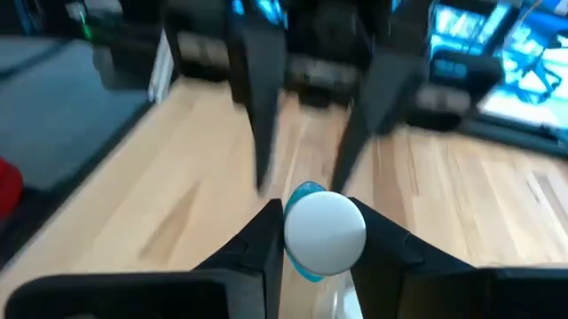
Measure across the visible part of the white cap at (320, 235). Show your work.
Real span ≈ 2.2 cm
Endpoints: (284, 218), (360, 254)
Span in the image = √((360 − 284)² + (254 − 218)²) = 84 px
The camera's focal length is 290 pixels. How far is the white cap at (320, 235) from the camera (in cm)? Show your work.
Distance from the camera = focal length × real span ÷ span in the image = 290 × 2.2 ÷ 84 = 7.6 cm
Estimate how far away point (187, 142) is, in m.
0.40
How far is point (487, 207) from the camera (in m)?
0.41
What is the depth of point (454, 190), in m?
0.42
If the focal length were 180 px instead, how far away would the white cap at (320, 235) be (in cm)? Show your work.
Distance from the camera = focal length × real span ÷ span in the image = 180 × 2.2 ÷ 84 = 4.7 cm
